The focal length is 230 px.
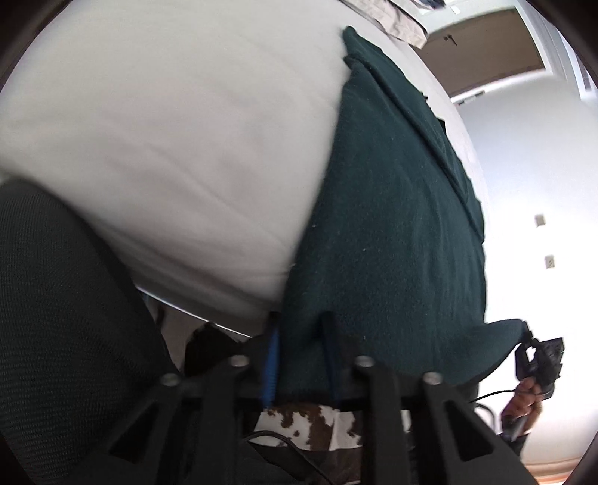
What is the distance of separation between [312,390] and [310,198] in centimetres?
9.8

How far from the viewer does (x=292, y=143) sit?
0.390 ft

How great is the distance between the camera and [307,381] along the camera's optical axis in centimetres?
9.8

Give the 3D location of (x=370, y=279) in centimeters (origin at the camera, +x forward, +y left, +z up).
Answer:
(13.3, -4.3, -1.3)

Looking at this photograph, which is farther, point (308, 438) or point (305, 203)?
point (308, 438)

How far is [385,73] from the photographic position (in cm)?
21.8

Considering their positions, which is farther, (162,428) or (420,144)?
(420,144)

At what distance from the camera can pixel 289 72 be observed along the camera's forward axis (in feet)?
0.39

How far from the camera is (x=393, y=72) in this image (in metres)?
0.24

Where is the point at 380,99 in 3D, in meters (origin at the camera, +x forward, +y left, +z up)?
(0.179, -0.082, 0.160)

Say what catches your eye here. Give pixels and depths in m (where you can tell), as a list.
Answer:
- sweater (392, 224): 0.153 m
- black mesh chair (56, 317)

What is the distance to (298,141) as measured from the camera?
0.12m

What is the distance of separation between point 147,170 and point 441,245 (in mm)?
245

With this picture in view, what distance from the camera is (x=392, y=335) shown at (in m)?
0.14

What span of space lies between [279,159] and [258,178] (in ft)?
0.06

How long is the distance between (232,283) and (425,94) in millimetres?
668

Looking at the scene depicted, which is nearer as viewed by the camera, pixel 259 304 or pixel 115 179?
pixel 115 179

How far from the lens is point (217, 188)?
0.309 feet
